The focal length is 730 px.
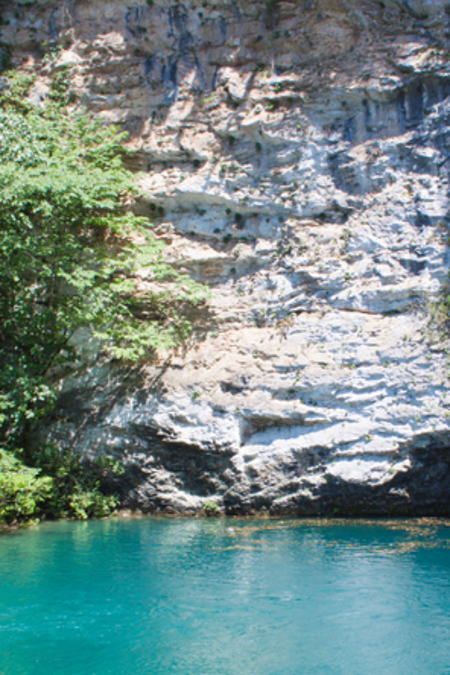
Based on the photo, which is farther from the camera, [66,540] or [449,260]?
[449,260]

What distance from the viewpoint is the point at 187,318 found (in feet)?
75.1

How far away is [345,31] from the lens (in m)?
23.2

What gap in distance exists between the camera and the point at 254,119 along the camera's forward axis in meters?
23.4

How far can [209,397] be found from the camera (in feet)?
68.9

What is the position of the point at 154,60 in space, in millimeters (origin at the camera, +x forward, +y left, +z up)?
(24679, 2297, 9103)

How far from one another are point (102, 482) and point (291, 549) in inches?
280

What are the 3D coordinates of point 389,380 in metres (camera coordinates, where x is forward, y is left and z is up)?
(19.77, -4.52, -1.19)

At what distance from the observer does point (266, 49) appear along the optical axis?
24084mm

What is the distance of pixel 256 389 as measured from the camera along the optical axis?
20.7 metres

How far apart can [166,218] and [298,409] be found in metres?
7.87

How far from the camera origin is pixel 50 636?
1119 centimetres

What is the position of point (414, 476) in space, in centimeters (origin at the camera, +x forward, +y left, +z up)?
(1929, -510, -375)

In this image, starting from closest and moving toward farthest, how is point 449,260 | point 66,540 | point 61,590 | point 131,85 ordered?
point 61,590
point 66,540
point 449,260
point 131,85

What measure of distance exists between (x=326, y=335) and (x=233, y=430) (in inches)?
151

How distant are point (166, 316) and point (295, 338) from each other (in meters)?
4.20

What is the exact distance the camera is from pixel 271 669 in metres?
9.66

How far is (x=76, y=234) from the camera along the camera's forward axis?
2161 centimetres

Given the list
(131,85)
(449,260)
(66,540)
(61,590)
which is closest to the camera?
(61,590)

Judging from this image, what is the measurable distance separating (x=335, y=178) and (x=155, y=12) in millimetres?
8269

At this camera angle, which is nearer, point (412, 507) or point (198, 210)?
point (412, 507)

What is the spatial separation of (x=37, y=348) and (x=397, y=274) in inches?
410
